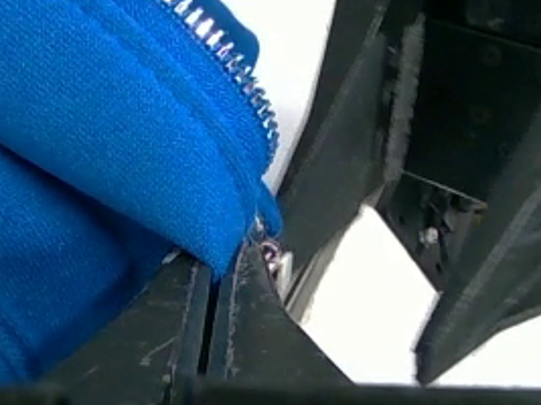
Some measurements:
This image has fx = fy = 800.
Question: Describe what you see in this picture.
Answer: A piece of blue fabric with a silver metal zipper is next to black gripper parts, against a white background.

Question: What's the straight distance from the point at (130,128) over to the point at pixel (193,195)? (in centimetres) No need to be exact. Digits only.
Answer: 2

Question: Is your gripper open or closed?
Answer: It looks closed, pinching the blue fabric.

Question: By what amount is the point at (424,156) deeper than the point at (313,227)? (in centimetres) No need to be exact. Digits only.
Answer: 4

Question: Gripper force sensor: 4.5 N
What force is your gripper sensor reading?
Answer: It reads 4.5 N.

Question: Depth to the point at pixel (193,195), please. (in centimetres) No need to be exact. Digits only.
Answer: 14

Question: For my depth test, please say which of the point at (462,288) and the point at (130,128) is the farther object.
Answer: point at (462,288)

